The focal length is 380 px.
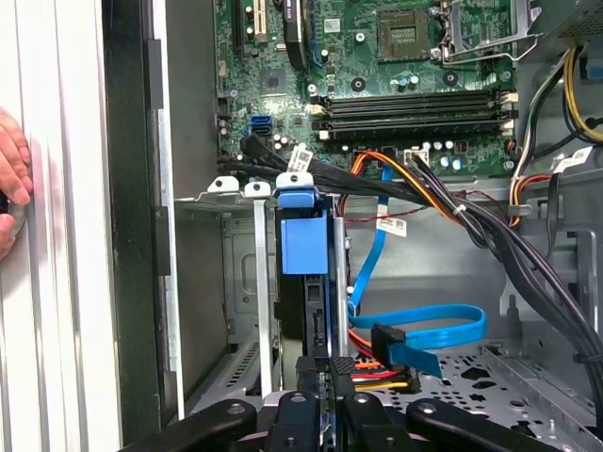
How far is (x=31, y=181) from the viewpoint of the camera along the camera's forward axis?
360 mm

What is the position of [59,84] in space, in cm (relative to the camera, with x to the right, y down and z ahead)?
(-23.1, -14.1, 35.6)

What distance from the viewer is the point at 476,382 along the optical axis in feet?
0.86

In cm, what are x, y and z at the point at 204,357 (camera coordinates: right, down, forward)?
(-6.5, 8.8, 25.7)

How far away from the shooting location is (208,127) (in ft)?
0.97

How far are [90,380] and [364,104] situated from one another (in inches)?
14.11

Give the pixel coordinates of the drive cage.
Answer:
(227, 193)

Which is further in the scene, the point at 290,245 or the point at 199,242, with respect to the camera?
the point at 199,242

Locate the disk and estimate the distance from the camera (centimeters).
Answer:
(304, 248), 17.6 centimeters

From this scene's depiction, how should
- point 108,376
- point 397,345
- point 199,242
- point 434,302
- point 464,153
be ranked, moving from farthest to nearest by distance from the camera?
1. point 108,376
2. point 434,302
3. point 464,153
4. point 199,242
5. point 397,345

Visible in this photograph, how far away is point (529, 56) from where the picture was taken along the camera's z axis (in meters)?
0.30

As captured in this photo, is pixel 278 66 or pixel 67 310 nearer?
pixel 278 66

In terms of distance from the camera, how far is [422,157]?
0.28 m

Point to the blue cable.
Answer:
[443, 335]

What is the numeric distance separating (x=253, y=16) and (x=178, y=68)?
0.364 feet

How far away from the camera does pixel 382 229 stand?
0.865ft

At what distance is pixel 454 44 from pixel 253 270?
0.825 ft

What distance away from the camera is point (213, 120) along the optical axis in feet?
1.01

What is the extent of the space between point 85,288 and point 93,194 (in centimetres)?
9.1

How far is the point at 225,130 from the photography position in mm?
315
